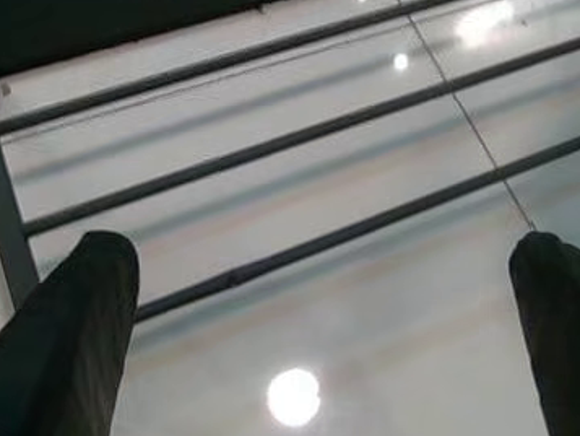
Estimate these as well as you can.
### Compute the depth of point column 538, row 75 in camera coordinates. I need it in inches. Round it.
31 inches

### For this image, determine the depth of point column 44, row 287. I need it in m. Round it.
0.09 metres

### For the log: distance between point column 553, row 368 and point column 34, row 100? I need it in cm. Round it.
69 centimetres

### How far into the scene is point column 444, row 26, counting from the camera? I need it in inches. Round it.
31 inches

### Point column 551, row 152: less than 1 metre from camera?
Yes

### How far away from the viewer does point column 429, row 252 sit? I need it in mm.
686 millimetres

